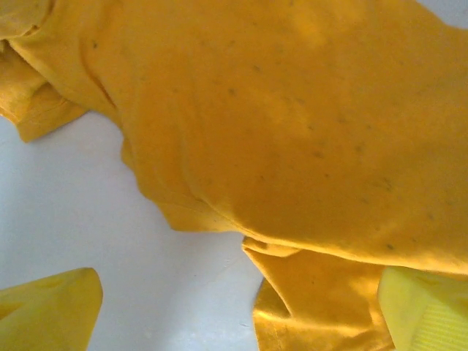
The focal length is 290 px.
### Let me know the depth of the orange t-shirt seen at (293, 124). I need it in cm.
15.8 centimeters.

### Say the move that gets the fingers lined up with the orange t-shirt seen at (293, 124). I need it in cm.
Right: 3.0 centimeters; up: 2.8 centimeters.

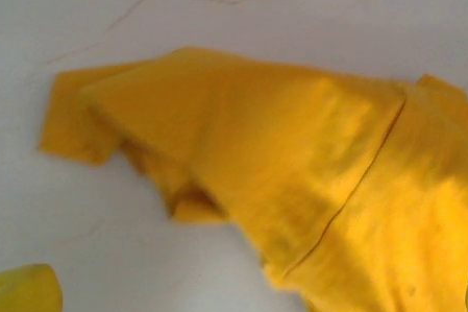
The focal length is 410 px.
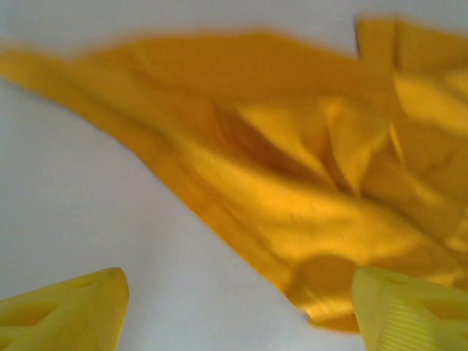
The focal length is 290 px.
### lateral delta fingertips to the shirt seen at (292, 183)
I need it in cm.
Right: 4.5 centimeters.

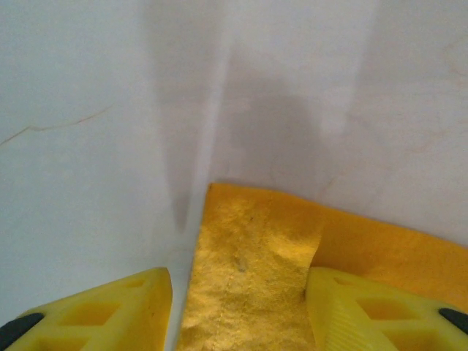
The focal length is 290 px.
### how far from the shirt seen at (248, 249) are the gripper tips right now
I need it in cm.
1.1 centimeters.

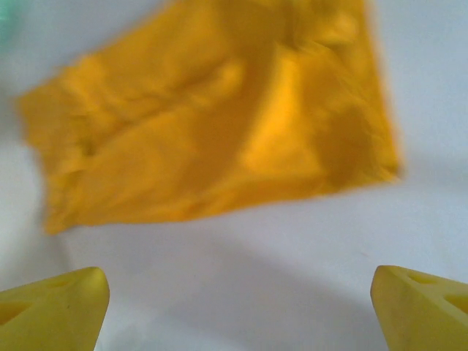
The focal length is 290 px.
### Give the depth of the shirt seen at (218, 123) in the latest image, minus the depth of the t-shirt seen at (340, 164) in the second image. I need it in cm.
12.1 centimeters.

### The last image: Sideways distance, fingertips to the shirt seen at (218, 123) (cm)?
Left: 1.8 centimeters.

